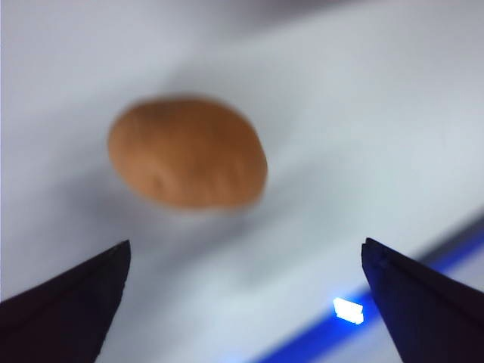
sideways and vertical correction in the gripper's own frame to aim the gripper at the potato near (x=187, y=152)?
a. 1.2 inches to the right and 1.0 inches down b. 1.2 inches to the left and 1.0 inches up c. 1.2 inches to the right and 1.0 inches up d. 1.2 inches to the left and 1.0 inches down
b

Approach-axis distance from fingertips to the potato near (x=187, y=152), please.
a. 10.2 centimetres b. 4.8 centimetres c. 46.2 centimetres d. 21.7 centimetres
b

